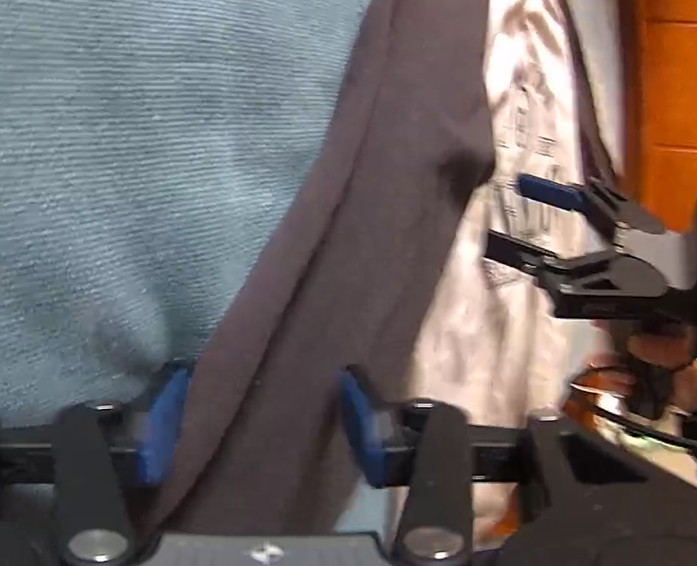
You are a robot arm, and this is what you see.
The point at x=642, y=125 sits 104.4 centimetres from the camera.
From where the picture was taken, the point at x=405, y=146 is about 20.0 centimetres away.
The straight-line distance between the point at x=375, y=140 and the point at x=242, y=27 is 6.7 centimetres.
From the lens, the point at x=242, y=27 is about 14.1 centimetres away.
The depth of the point at x=682, y=225 is 106.6 centimetres.
Of the point at x=307, y=258 and the point at x=175, y=83, the camera is farther from the point at x=307, y=258.
From the viewpoint of this photo, the point at x=375, y=140 is 19.3 centimetres away.
